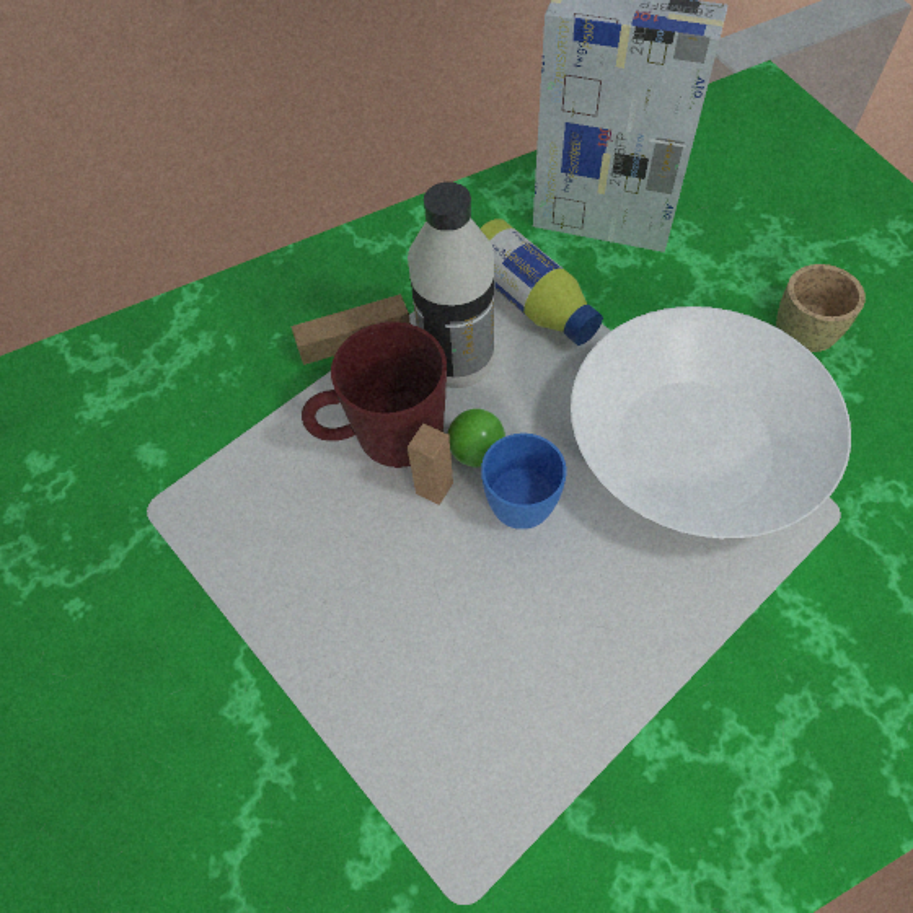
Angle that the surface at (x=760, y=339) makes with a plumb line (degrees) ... 37
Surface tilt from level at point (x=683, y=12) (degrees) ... 0
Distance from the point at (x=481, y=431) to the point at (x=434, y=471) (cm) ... 5
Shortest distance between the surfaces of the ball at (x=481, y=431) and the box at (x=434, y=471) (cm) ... 1
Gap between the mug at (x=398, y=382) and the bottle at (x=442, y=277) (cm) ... 1
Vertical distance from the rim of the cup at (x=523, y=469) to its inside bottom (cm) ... 4
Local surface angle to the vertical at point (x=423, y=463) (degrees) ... 1
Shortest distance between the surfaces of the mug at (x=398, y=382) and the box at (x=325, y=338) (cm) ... 5
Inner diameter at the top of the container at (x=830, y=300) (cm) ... 5
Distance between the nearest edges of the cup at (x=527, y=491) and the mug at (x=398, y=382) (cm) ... 4
